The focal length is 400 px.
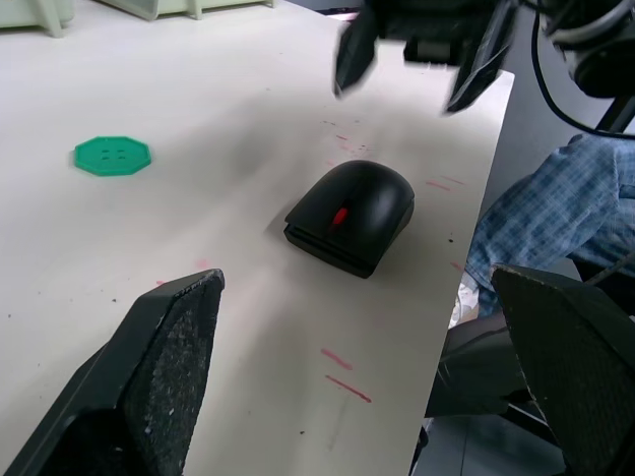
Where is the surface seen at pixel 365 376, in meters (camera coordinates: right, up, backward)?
(0.022, -0.062, -0.179)

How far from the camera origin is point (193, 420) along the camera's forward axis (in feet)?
0.27

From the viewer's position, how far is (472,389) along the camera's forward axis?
1.474 ft

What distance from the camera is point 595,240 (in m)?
0.87

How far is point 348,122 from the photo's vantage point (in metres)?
0.39

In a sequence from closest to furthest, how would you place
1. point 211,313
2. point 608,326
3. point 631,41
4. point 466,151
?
point 608,326
point 211,313
point 631,41
point 466,151

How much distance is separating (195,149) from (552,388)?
0.909 feet

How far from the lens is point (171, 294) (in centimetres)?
7.7

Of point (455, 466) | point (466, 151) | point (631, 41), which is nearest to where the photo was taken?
point (631, 41)

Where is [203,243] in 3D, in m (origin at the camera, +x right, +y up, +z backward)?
(-0.063, -0.003, -0.225)

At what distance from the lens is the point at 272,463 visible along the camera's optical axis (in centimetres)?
14.4

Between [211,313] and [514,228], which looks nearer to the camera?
[211,313]

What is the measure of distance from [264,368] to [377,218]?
0.11 metres

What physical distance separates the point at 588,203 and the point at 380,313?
796 mm

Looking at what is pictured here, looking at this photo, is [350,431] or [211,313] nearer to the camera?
[211,313]

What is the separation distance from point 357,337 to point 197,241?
0.337 ft

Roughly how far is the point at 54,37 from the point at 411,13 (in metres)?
0.39

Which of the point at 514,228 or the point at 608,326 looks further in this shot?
the point at 514,228

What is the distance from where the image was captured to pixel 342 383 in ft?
0.57

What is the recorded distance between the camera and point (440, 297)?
228mm

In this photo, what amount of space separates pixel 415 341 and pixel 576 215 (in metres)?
0.79

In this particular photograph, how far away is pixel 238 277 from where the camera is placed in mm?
212

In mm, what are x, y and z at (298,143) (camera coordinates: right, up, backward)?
(-16, 79, -335)
